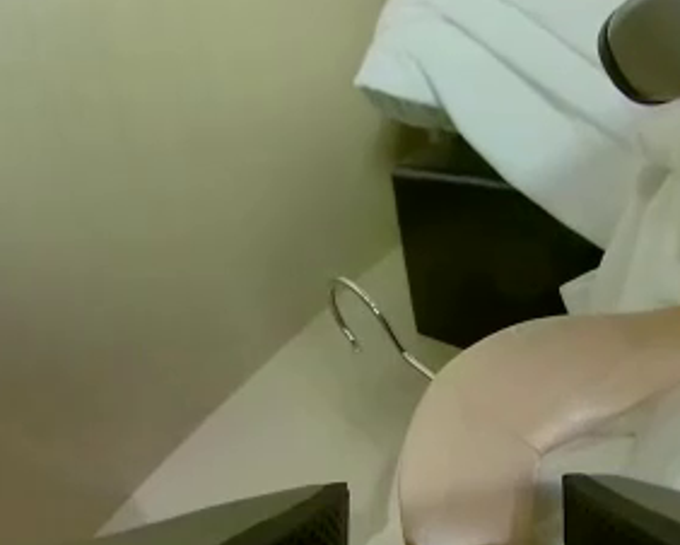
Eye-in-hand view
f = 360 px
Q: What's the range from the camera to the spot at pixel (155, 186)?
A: 30.6 centimeters
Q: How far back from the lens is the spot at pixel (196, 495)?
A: 31.2 centimeters
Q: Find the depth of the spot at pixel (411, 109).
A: 27.0 centimeters
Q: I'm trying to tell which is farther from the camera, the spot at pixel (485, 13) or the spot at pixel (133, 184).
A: The spot at pixel (133, 184)
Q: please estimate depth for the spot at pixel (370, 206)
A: 51.1 centimeters
